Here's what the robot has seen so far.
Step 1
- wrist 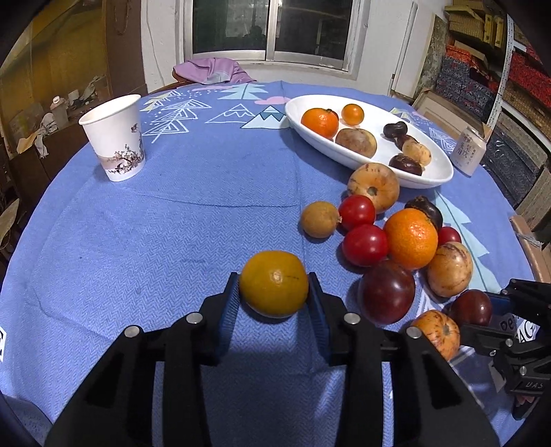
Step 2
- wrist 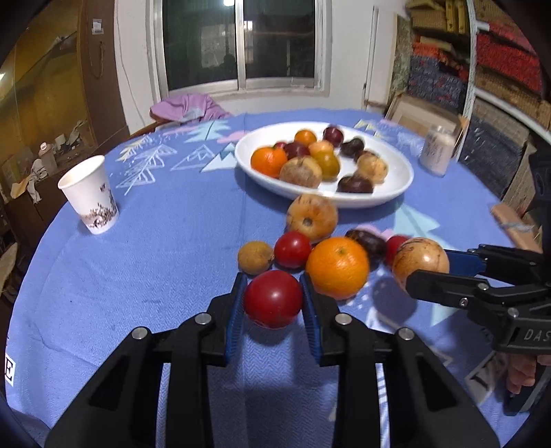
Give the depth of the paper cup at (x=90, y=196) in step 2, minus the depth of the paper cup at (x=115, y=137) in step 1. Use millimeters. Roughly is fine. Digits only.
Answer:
24
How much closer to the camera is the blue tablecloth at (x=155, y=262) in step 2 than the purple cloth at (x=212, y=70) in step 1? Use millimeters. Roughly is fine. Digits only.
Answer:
619
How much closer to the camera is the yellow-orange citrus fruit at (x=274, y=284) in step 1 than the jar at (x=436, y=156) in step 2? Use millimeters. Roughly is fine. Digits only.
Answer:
198
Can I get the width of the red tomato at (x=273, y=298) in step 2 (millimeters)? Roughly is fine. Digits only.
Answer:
30
